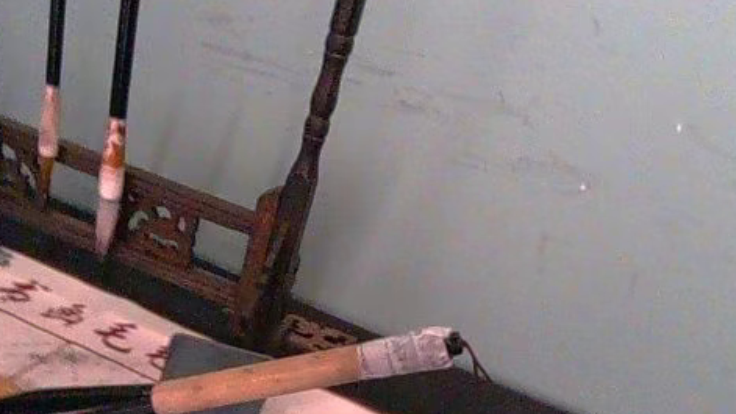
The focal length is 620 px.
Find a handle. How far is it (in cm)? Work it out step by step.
Position in the image: (421, 350)
Opposite edges: (152, 397), (451, 345)
Size in the image = √((451 − 152)² + (397 − 345)²) = 303 px
True size ≈ 11.3 cm
Distance = focal length × true size / size in the image = 620 × 11.3 / 303 = 23.1 cm
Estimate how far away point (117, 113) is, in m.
0.311
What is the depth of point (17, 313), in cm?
36.9
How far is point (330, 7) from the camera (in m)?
0.392
